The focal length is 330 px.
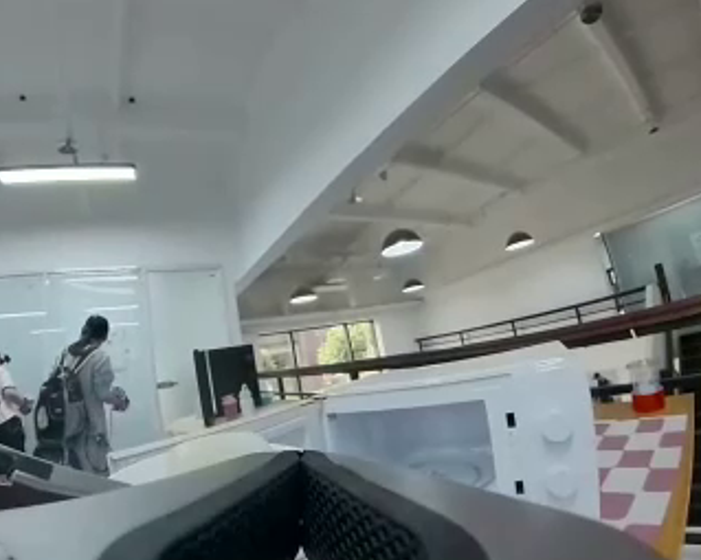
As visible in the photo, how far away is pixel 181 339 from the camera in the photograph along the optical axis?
347.7 cm

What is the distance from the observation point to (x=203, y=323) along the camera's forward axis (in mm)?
3646

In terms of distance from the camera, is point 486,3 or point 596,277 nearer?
point 486,3

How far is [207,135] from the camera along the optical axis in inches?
124.31

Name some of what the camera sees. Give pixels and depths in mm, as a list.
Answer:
- microwave [469, 431]: 688 mm

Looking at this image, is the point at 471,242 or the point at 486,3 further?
the point at 471,242

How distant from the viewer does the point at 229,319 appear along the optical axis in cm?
382.7

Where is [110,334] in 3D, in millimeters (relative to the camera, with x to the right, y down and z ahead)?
(-2596, 612, 3047)

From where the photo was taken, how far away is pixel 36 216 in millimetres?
2733

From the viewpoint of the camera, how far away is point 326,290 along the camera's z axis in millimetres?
5644

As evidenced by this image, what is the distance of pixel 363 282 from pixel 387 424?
16.524 feet

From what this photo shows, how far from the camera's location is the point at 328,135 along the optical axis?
2217 millimetres

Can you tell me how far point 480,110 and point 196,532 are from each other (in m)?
4.583

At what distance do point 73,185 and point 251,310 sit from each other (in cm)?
304.2

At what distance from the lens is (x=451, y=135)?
4118mm

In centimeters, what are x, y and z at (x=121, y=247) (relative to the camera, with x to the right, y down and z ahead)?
(-259.8, -38.4, 325.7)

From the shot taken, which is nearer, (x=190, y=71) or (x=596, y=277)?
(x=190, y=71)

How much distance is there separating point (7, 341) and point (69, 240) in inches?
51.55
